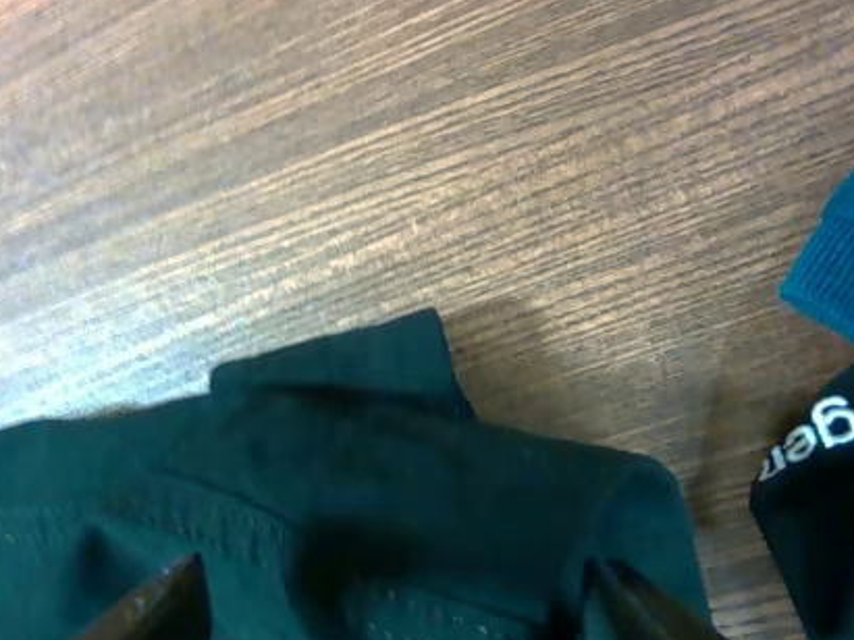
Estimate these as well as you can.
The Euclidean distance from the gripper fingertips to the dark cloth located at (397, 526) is 0.4 in.
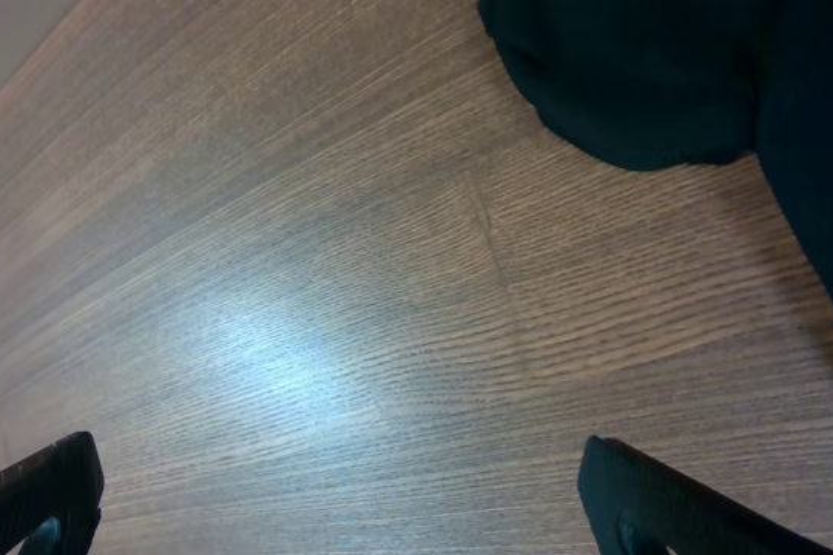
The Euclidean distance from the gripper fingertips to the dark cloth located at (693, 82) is 6.6 in.
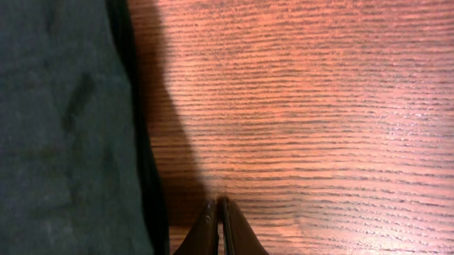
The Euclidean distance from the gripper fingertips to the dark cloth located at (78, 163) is 2.7 in.
